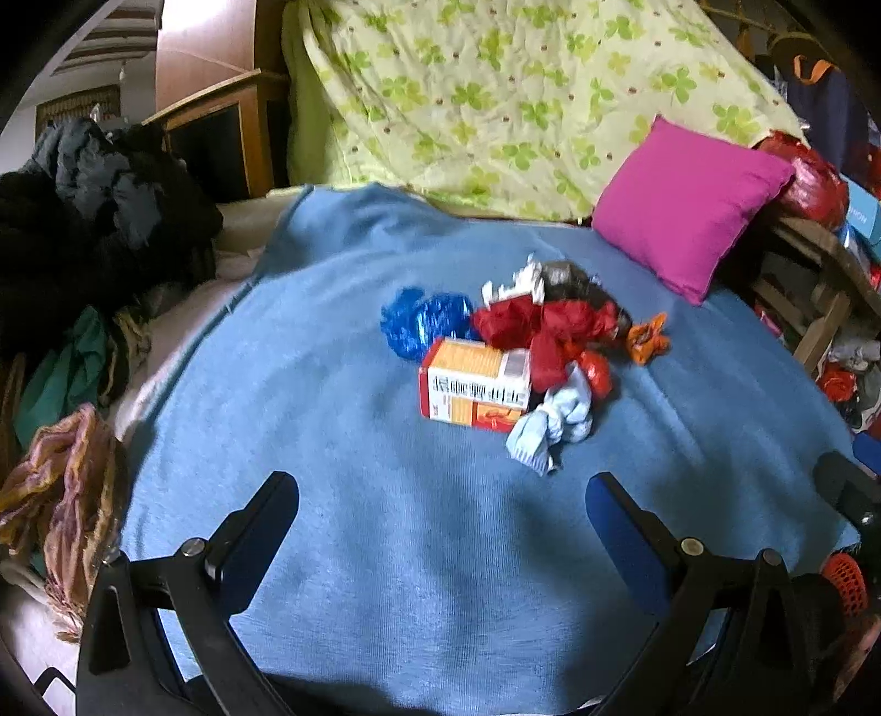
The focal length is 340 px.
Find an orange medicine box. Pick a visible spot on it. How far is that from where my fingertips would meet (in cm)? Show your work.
Where the fingertips would meet: at (438, 466), depth: about 13.1 cm
Orange medicine box: at (472, 384), depth: about 23.7 cm
Forward = object depth - fingertip depth = 23.7 - 13.1 = 10.6 cm
Right of the fingertips: about 2.4 cm
Down from the fingertips: about -3.1 cm
Straight-line distance = sqrt(forward^2 + right^2 + down^2) = sqrt(10.6^2 + 2.4^2 + (-3.1)^2) = 11.3 cm
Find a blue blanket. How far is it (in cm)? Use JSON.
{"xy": [441, 578], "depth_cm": 17.8}
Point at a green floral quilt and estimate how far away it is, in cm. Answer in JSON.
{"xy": [512, 108], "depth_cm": 72.9}
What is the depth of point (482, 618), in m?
0.158
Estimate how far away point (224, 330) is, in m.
0.362
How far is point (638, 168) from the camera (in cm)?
50.8
